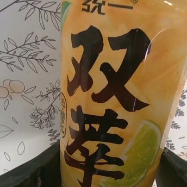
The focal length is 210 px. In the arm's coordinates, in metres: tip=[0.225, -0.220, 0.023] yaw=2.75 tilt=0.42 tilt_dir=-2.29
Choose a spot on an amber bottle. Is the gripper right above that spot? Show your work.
Amber bottle: pixel (123, 96)
Going straight down, the gripper lands at: (109, 145)
Error right in the image ≈ -0.001 m
Error up in the image ≈ 0.055 m
Image right, in the arm's axes = (cos(yaw), sin(yaw)) = (cos(2.75), sin(2.75)) = (-0.924, 0.382)
Image up, in the arm's axes = (-sin(yaw), cos(yaw)) = (-0.382, -0.924)
Move = error right × image right + error up × image up = -0.001 × (-0.924, 0.382) + 0.055 × (-0.382, -0.924) = (-0.020, -0.051) m
Target = tip + move = (0.225, -0.220) + (-0.020, -0.051) = (0.205, -0.271) m
Distance to move = √((-0.020)² + (-0.051)²) = 0.055 m
Lined up (within 0.02 m)? 0.055 ≥ 0.02, so no
